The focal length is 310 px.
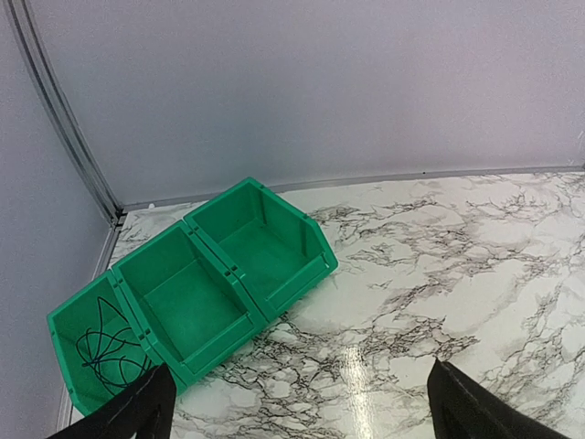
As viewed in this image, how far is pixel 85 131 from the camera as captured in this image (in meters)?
0.45

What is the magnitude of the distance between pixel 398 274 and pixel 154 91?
464 mm

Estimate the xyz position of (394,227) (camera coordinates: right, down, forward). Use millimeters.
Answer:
(152, 2, 472)

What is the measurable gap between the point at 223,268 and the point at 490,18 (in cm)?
54.6

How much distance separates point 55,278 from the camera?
0.40 m

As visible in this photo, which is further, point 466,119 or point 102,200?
point 102,200

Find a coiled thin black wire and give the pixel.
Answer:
[111,352]

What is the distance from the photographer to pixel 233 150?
51.9 cm

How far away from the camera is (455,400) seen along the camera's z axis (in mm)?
73

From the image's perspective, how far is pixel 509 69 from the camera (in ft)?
1.35

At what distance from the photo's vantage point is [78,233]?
47.2 centimetres

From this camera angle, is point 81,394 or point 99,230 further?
point 99,230

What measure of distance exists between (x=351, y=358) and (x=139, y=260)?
0.30 metres

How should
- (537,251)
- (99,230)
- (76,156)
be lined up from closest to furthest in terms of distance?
1. (537,251)
2. (76,156)
3. (99,230)

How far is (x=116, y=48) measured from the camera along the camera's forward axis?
360 millimetres

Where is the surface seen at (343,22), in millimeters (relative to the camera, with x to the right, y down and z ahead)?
(64, -289, 371)

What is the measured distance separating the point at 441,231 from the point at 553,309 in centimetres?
22.3

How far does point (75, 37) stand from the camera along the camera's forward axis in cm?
32.9
